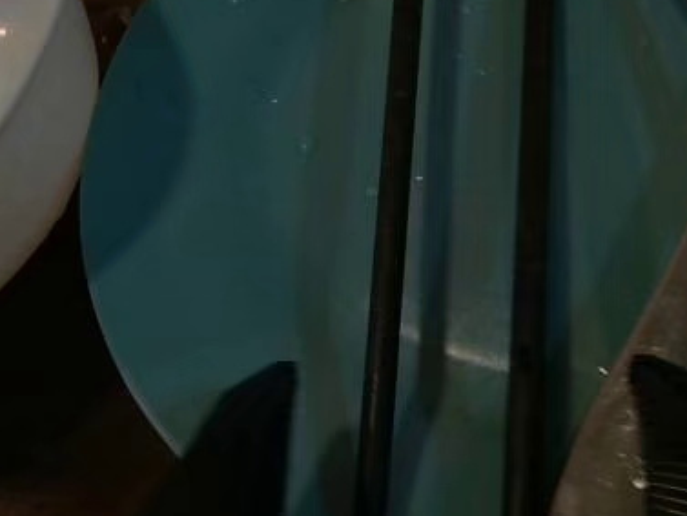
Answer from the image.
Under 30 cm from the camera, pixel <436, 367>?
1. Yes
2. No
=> 1
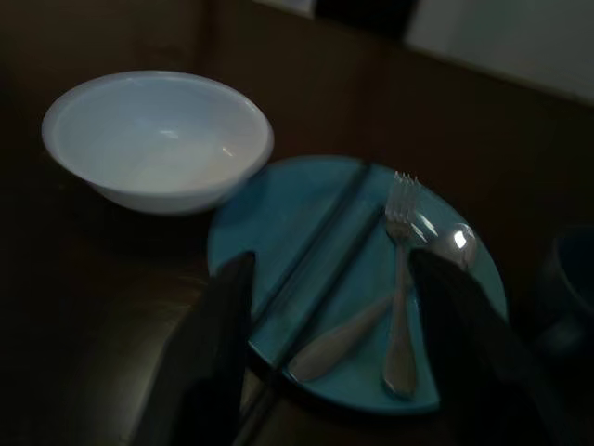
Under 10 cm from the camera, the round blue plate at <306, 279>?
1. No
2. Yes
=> 1
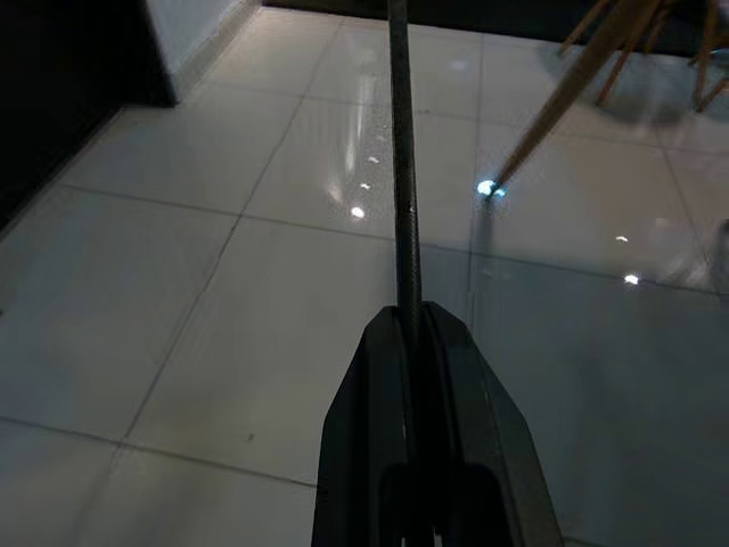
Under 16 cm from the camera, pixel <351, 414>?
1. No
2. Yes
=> 2
